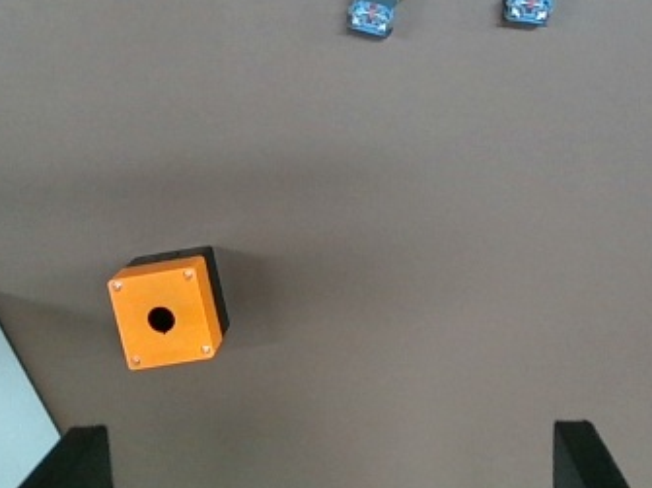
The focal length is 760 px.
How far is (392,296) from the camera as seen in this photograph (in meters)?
0.667

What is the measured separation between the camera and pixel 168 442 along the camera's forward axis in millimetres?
724

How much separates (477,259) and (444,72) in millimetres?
164

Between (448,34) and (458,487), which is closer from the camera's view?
(448,34)

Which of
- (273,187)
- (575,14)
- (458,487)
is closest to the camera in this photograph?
(575,14)

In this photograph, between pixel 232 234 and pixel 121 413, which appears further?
pixel 121 413

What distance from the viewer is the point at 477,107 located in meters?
0.615

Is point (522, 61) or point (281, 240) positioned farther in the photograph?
point (281, 240)

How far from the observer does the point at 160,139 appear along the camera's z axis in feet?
2.114

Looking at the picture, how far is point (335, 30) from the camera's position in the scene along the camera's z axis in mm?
606

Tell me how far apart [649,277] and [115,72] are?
0.488 metres

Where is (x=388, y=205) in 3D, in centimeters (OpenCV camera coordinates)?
(5.4, -3.4, 64.4)

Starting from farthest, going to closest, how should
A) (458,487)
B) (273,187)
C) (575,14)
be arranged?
1. (458,487)
2. (273,187)
3. (575,14)

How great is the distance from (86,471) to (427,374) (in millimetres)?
560

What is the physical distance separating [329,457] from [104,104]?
375 mm

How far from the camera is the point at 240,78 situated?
0.624 m

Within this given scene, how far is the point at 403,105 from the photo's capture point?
620 mm

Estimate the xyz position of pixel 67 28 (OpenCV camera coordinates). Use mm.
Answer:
(-215, -180, 625)

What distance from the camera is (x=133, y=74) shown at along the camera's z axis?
63.1cm

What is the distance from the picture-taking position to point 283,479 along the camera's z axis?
0.726 m

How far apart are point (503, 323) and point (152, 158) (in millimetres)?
336

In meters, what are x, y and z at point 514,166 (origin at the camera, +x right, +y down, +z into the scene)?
(0.160, -0.066, 0.626)

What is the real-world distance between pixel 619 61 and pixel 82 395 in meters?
0.557
